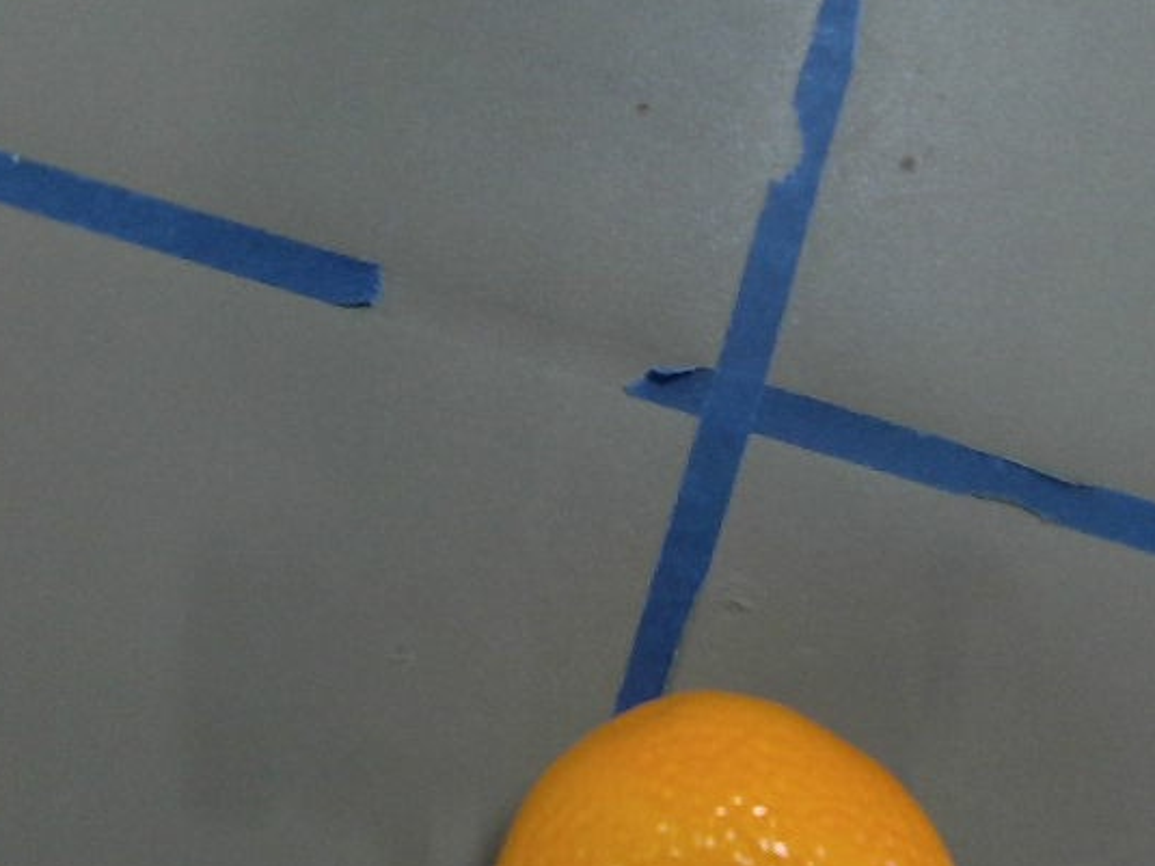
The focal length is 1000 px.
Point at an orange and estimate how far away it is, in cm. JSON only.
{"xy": [709, 819], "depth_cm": 13.5}
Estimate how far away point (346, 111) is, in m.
0.198
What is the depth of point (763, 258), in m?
0.198
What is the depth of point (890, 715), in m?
0.187
